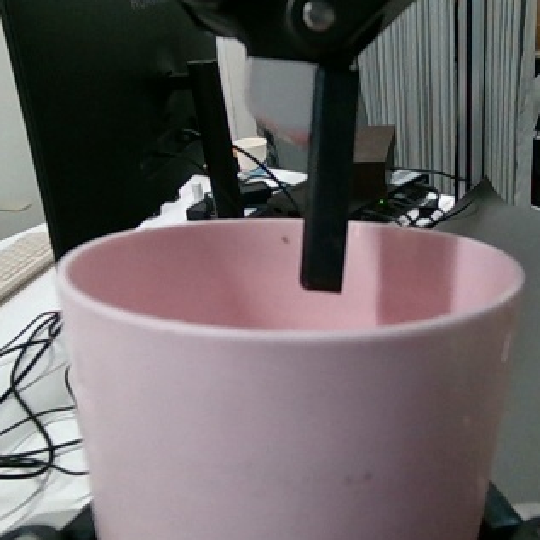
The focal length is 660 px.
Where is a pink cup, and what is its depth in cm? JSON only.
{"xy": [292, 438], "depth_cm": 10.1}
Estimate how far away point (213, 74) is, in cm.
87.4
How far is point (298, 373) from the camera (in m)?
0.097
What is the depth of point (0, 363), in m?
0.855
